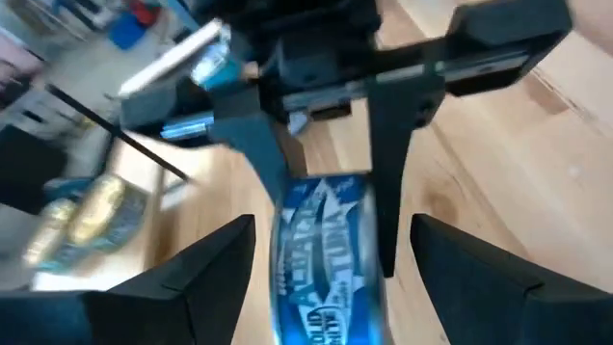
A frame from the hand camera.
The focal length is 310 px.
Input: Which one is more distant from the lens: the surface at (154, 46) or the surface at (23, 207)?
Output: the surface at (154, 46)
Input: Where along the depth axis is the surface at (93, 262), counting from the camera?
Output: 34.2 centimetres
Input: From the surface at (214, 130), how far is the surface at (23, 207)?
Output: 372.2 centimetres
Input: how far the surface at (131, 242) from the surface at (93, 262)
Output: 6.0 centimetres
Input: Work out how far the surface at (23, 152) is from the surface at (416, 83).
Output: 379.7 centimetres
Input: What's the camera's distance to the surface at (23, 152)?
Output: 284.6 centimetres
